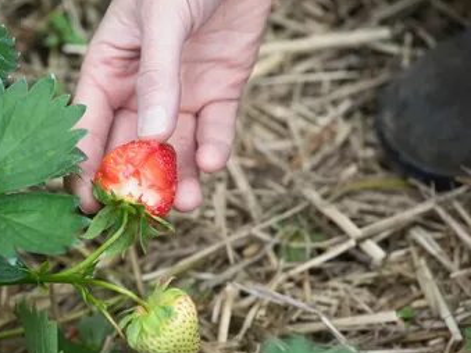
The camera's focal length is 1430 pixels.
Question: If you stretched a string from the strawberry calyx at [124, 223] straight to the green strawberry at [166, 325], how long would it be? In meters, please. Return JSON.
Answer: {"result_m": 0.051}

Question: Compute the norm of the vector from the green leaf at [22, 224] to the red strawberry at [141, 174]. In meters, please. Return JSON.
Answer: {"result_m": 0.070}

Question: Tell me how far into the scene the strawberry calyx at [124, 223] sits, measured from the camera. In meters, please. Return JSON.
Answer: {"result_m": 0.614}

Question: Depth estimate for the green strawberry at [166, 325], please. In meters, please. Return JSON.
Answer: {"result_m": 0.591}

